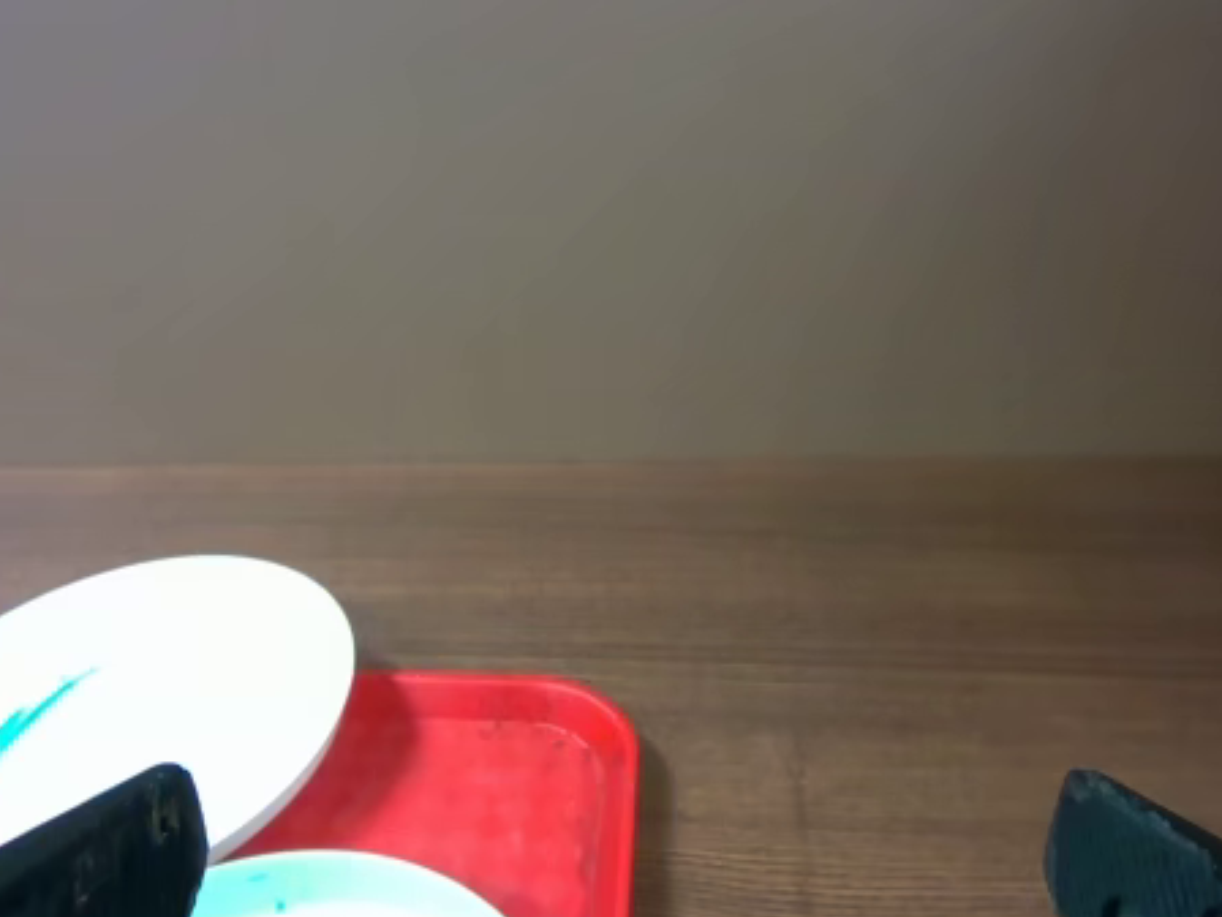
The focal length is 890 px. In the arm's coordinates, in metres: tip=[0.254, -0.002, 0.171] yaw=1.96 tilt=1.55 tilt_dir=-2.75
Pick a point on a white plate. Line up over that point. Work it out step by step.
White plate: at (88, 711)
Spot straight below the gripper: below the picture
Offset right in the picture ≈ -0.233 m
Offset up in the picture ≈ 0.224 m
Picture right, in the arm's axes = (cos(yaw), sin(yaw)) = (cos(1.96), sin(1.96)) = (-0.379, 0.925)
Picture up, in the arm's axes = (-sin(yaw), cos(yaw)) = (-0.925, -0.379)
Move = offset right × picture right + offset up × picture up = -0.233 × (-0.379, 0.925) + 0.224 × (-0.925, -0.379) = (-0.119, -0.300) m
Goal = tip + move = (0.254, -0.002) + (-0.119, -0.300) = (0.135, -0.302) m
Length of the move = √((-0.119)² + (-0.300)²) = 0.323 m
Lined up before moving (within 0.02 m)? 0.323 ≥ 0.02, so no
